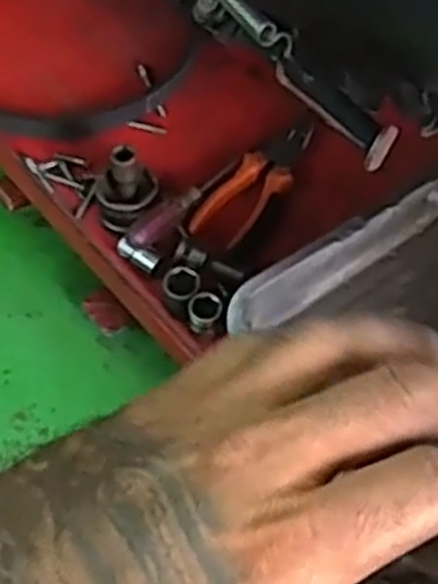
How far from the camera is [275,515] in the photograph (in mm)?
206

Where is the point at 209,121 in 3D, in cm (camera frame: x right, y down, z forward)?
(-0.9, -16.5, 86.1)

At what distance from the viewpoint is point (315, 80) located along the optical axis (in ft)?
1.870

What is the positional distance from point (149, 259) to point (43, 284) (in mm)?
208

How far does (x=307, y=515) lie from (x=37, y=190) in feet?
2.130

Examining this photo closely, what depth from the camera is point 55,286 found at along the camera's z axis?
2.951 feet

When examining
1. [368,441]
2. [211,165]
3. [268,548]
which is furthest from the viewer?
[211,165]

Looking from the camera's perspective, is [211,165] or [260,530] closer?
[260,530]

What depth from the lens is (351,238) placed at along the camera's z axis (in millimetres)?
690

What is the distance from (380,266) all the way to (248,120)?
23.5 centimetres

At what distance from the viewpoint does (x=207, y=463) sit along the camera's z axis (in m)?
0.217

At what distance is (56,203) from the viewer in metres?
0.788

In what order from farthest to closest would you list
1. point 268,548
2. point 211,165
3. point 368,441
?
1. point 211,165
2. point 368,441
3. point 268,548

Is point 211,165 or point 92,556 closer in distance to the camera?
point 92,556

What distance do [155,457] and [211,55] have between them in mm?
729

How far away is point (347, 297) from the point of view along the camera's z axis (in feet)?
2.324

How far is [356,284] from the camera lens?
714mm

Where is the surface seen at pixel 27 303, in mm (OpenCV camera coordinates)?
(-190, 11, 892)

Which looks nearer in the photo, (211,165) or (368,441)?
(368,441)

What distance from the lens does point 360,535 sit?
0.681 ft

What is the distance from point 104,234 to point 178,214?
0.213ft

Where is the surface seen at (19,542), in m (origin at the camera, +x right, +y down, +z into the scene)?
(-0.048, 0.060, 0.215)

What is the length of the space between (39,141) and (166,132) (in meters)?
0.118
